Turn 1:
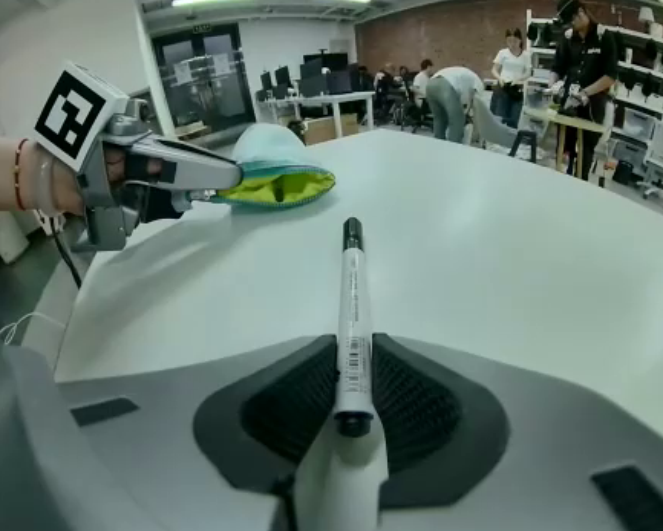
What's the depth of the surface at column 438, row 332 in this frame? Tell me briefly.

It's roughly 0.4 ft from the lens.

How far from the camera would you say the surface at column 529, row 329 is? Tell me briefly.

About 0.4 ft from the camera.

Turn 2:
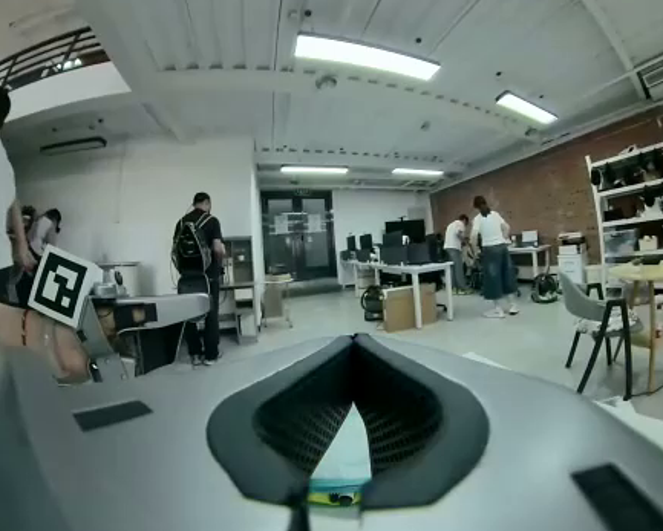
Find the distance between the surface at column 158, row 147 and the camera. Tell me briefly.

Estimated at 8.7 ft.

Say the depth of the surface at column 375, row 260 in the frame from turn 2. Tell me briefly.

Somewhere near 12.4 ft.

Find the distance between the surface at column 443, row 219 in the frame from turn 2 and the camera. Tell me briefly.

It's roughly 18.6 ft from the lens.

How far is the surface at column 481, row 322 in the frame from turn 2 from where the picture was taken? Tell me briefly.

It's about 8.1 ft away.

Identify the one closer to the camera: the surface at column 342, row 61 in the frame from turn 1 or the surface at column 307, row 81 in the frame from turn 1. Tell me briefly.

The surface at column 307, row 81 in the frame from turn 1 is closer.

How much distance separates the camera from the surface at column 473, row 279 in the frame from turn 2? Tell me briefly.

The depth is 12.9 ft.

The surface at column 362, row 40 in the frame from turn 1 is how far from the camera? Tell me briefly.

Estimated at 13.2 ft.

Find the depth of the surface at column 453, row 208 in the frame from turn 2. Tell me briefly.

Roughly 17.3 ft.

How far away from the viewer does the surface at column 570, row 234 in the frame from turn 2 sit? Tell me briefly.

The surface at column 570, row 234 in the frame from turn 2 sits about 8.3 ft away.

